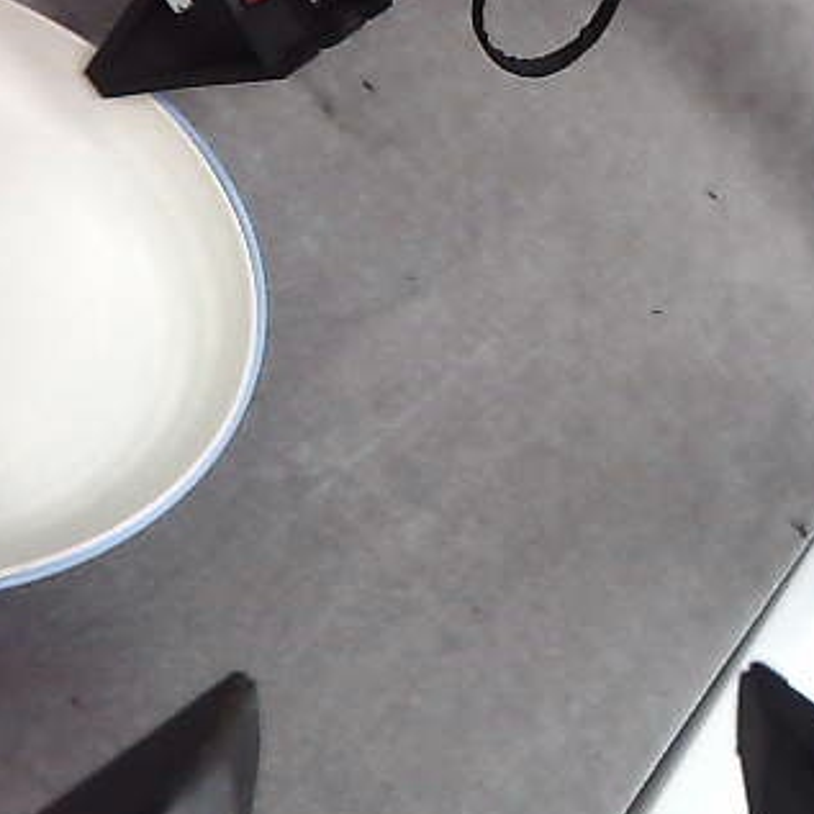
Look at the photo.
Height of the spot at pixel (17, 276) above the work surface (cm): 2
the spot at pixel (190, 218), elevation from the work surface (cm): 3
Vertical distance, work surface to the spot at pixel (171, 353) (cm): 3
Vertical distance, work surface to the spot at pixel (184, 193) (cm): 3
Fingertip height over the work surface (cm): 23
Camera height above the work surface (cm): 34
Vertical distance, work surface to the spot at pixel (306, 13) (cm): 8
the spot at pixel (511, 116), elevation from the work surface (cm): 0
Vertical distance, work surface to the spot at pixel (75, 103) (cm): 3
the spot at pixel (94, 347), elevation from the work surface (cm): 2
